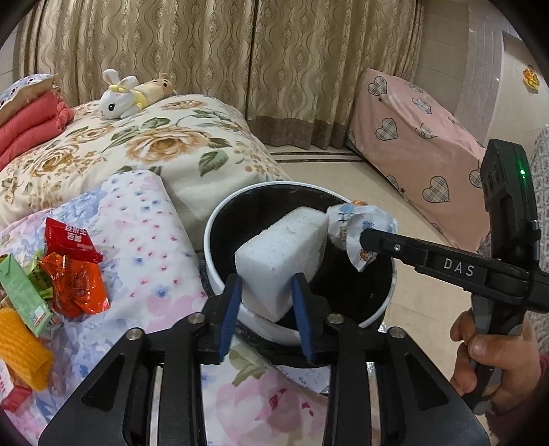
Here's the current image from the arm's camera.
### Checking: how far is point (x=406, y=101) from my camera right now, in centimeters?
109.1 cm

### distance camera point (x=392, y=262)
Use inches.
7.7 in

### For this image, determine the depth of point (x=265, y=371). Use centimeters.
14.1 cm

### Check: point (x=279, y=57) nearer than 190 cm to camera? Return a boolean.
true

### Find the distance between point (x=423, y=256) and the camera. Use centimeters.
9.9 cm

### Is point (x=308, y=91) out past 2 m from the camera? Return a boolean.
false

